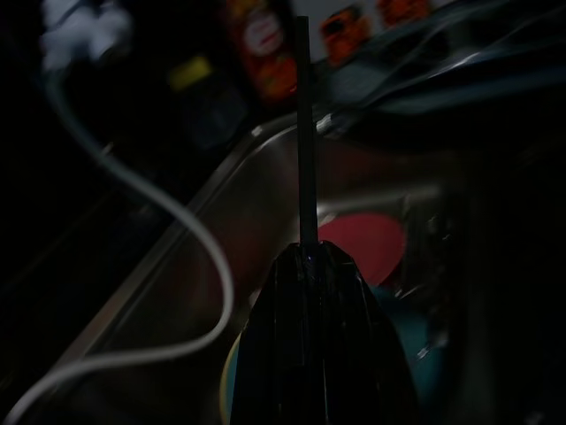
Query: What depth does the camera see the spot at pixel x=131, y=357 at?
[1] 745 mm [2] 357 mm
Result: 2
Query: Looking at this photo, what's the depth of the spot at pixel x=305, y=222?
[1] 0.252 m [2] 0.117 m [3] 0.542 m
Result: 2
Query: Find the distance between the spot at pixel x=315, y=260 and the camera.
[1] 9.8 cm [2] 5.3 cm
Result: 1
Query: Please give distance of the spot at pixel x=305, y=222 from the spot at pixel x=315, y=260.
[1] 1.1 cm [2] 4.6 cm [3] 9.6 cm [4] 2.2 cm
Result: 4
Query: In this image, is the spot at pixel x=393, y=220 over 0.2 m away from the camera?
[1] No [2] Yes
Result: 2
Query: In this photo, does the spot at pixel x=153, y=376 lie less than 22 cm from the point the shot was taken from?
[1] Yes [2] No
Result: 2
